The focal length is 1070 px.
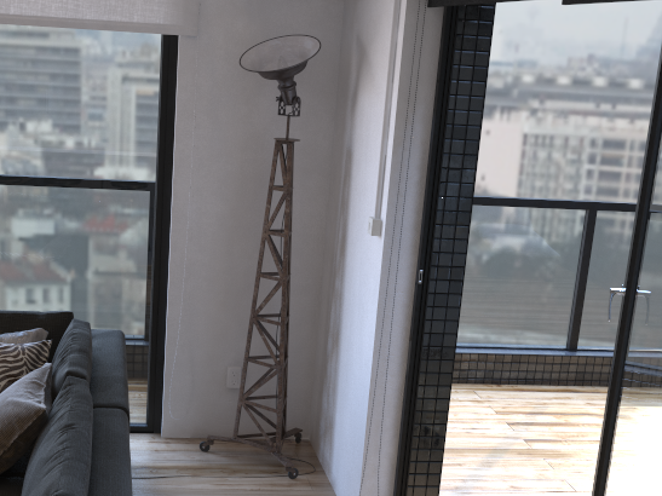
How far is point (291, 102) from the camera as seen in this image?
4396mm

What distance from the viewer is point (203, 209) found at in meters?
4.68

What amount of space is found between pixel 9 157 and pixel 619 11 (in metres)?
38.1

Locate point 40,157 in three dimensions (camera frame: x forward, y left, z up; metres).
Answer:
(4.57, 1.25, 0.39)

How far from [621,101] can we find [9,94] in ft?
125

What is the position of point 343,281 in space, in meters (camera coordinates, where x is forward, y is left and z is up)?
(4.43, -0.05, -0.14)

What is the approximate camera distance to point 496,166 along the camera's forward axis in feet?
137

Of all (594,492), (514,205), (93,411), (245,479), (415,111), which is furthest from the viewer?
(514,205)

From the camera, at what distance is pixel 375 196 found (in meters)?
3.89

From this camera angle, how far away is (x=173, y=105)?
4614 millimetres

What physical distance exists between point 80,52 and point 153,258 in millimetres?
936

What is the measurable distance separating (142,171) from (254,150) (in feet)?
1.64

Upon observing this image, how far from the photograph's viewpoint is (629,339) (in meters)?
3.80

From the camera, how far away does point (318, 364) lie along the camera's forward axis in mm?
4830

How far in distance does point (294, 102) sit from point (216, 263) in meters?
0.82

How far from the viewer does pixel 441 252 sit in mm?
3880

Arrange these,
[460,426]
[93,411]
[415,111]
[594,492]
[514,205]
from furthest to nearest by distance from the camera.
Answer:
[514,205], [460,426], [594,492], [415,111], [93,411]

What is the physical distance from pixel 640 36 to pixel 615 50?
37.1 inches

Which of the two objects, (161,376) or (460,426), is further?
(460,426)

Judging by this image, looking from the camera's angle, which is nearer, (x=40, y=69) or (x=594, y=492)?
(x=594, y=492)

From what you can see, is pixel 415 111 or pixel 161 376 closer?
pixel 415 111

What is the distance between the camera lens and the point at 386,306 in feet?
12.7

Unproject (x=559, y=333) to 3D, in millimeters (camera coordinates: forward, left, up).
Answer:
(6364, -1328, -502)
